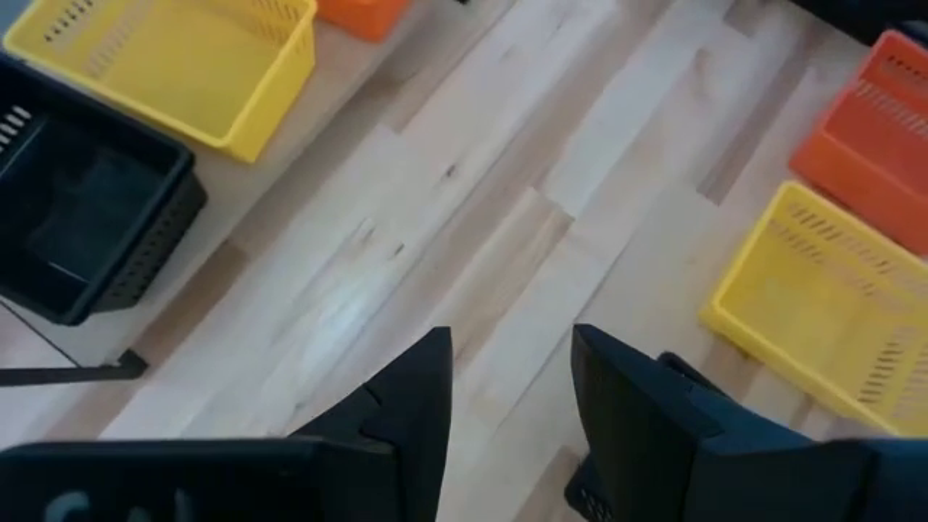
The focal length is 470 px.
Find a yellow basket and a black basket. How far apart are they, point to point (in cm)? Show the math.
Yellow basket: at (819, 299), depth ≈ 35.8 cm
Black basket: at (102, 190), depth ≈ 31.4 cm
Offset across the image ≈ 52.4 cm
Depth offset = 35.8 - 31.4 = 4.4 cm
Straight-line distance = √(offset across the image² + depth offset²) = √(52.4² + 4.4²) = 52.6 cm
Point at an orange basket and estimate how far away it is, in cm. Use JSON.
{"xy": [846, 157], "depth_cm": 33.9}
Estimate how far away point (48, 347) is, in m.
0.34
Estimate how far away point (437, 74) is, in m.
0.40
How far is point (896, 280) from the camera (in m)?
0.33
